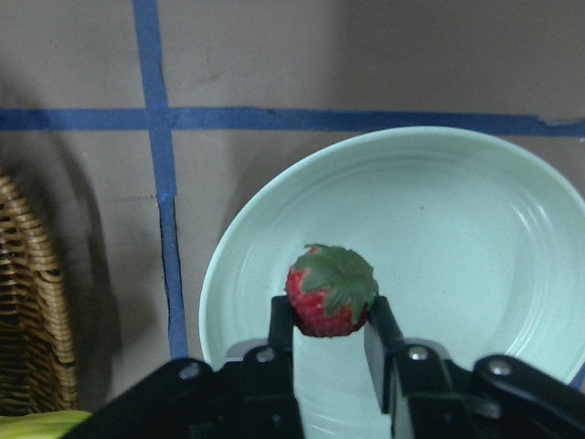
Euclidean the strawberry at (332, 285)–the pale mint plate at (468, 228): 10.2 centimetres.
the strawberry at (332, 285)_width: 3.1 centimetres.
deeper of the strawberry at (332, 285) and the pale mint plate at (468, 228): The pale mint plate.
